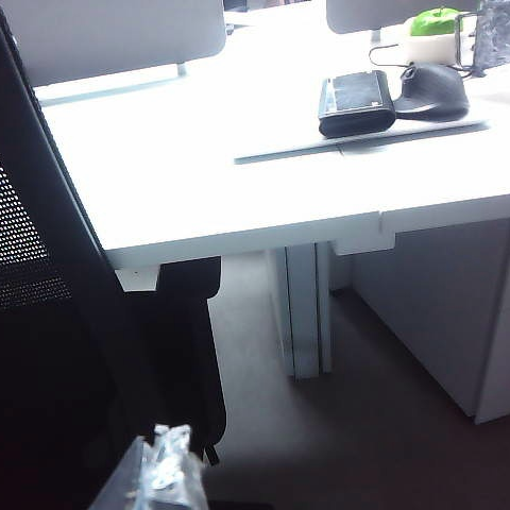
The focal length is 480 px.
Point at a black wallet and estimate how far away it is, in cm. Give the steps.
Position in the image: (355, 105)
Opposite edges: (319, 109), (390, 98)
Size in pixels = √((390 - 319)² + (109 - 98)²) = 72 px
True size ≈ 8.6 cm
Depth = focal length × true size / size in pixels = 480 × 8.6 / 72 = 57.3 cm
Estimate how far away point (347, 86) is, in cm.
66.6
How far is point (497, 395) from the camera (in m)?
1.10
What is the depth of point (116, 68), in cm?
108.5
